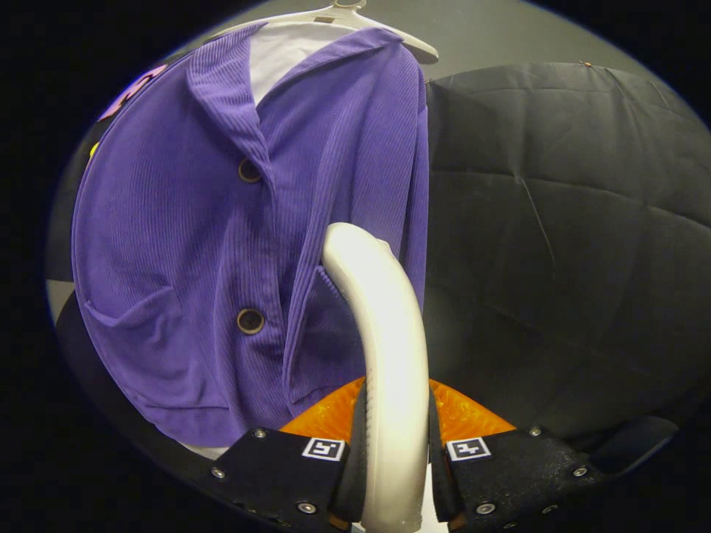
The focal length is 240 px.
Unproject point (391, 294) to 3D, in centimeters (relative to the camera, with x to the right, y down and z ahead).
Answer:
(1.8, 1.6, 12.2)

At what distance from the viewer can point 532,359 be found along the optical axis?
0.39 metres

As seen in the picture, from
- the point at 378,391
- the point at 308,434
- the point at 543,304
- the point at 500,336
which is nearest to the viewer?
the point at 308,434

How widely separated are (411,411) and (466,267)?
54.7 centimetres

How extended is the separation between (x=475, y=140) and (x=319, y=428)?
0.78 m

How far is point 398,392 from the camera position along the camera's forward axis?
97 mm

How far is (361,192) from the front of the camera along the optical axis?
0.508 feet

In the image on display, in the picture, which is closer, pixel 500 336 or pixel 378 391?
pixel 378 391

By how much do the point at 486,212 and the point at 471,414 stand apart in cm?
56.7

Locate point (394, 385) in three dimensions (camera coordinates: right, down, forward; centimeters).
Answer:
(1.6, 6.4, 10.0)

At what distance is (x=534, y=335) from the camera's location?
1.305ft

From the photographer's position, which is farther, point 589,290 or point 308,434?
point 589,290

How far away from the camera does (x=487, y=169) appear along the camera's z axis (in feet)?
1.71

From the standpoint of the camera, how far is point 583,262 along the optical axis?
311mm

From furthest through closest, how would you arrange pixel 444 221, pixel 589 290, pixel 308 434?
pixel 444 221 > pixel 589 290 > pixel 308 434

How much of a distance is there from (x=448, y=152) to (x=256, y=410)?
2.705 feet

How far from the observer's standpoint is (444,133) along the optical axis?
0.68 meters

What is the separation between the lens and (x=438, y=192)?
2.219 feet

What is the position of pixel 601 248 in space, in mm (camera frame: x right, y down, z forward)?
(450, -48, 276)

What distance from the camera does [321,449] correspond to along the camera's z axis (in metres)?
0.06

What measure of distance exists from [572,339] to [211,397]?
0.59 meters

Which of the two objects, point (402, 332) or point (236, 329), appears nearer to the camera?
point (402, 332)

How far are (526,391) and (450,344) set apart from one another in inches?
10.26
